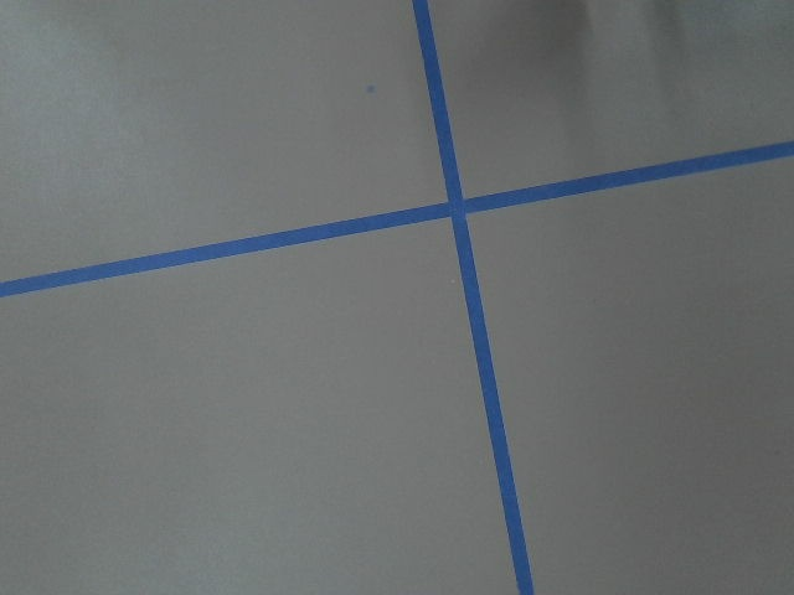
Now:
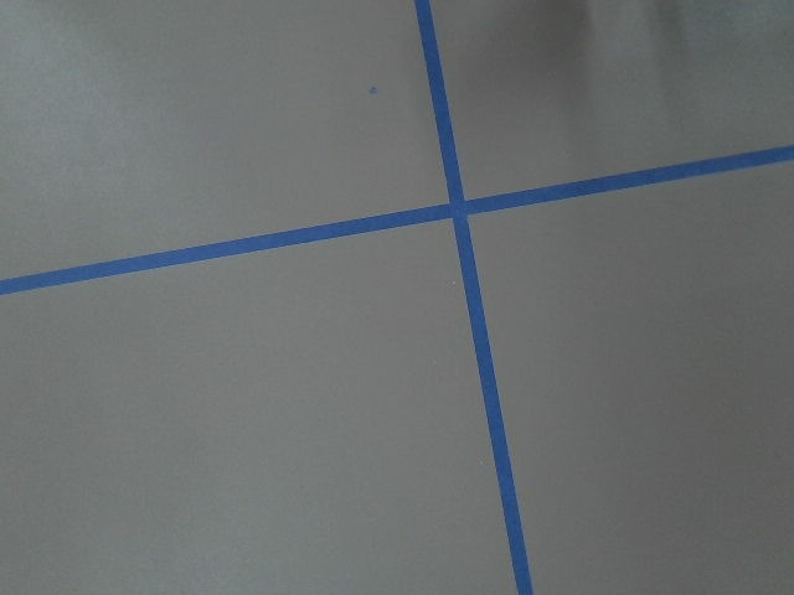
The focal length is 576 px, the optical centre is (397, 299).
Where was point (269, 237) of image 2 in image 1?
[268, 237]
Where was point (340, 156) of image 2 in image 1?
[338, 156]
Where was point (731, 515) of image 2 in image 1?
[731, 512]
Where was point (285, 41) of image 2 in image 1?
[283, 41]
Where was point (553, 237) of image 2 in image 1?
[552, 235]
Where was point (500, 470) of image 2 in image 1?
[500, 468]
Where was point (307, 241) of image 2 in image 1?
[305, 241]
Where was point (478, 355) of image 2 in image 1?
[477, 353]
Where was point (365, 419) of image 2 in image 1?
[365, 418]
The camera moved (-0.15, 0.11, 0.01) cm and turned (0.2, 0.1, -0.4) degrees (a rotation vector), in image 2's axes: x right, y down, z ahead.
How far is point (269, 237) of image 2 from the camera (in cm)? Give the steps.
Match in image 1: (268, 237)
Lens distortion: small
With the camera's turn undone = (268, 237) rotated by (-0.2, -0.1, 0.4) degrees = (267, 238)
Shift in x = 267 - 269 = -2 px, too small to triangulate
Estimated depth ~ 39.5 cm
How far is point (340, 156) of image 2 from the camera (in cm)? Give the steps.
Match in image 1: (338, 156)
Lens distortion: small
With the camera's turn undone = (338, 156) rotated by (-0.2, -0.1, 0.4) degrees = (338, 158)
Shift in x = 338 - 340 = -2 px, too small to triangulate
Estimated depth ~ 39.6 cm
